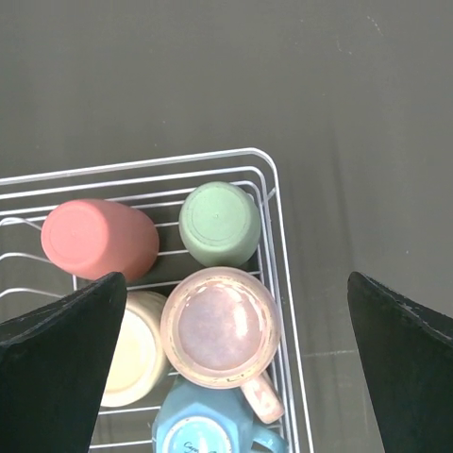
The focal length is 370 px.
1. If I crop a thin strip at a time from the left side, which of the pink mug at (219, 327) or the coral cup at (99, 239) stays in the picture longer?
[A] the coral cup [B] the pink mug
B
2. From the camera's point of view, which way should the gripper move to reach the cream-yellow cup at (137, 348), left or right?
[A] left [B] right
A
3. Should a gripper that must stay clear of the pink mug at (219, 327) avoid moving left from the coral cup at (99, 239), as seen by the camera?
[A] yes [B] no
B
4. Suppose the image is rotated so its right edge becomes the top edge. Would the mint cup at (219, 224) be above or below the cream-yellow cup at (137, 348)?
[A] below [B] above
B
